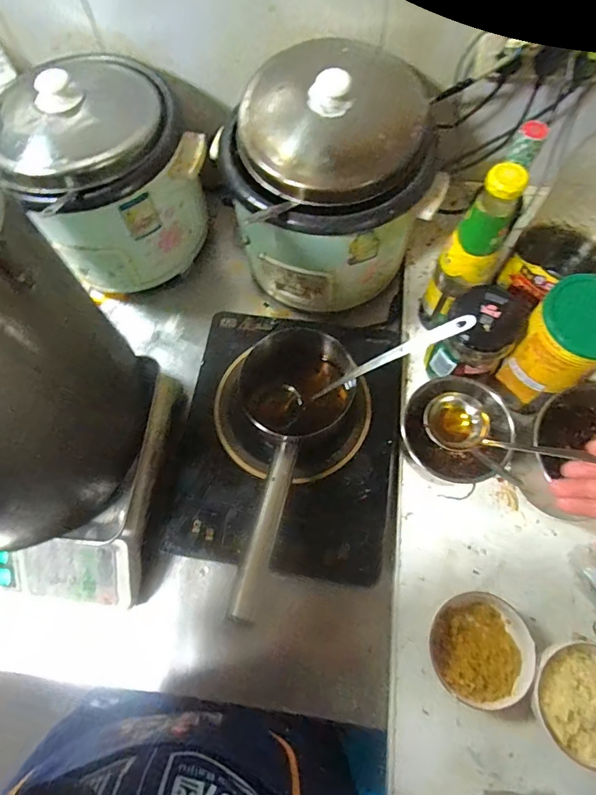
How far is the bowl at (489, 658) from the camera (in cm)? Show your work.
Edges: (482, 592), (483, 710)
True size ≈ 13.5 cm
Size in pixels = sqrt((483 - 482)^2 + (710 - 592)^2) = 118 px
Focal length ≈ 460 px
Depth = focal length * true size / size in pixels = 460 * 13.5 / 118 = 52.6 cm
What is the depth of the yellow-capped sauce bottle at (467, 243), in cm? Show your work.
Edges: (516, 163), (436, 323)
True size ≈ 21.5 cm
Size in pixels = sqrt((516 - 436)^2 + (323 - 163)^2) = 179 px
Depth = focal length * true size / size in pixels = 460 * 21.5 / 179 = 55.3 cm
